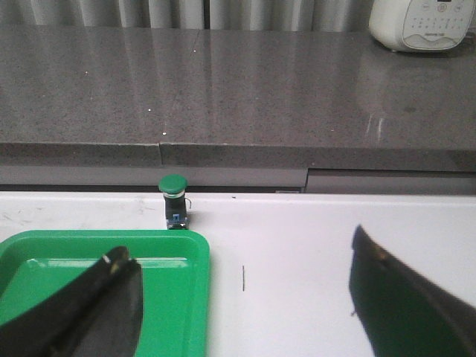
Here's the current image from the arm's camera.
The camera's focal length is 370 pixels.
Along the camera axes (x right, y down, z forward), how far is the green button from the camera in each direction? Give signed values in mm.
(-84, 19, 491)
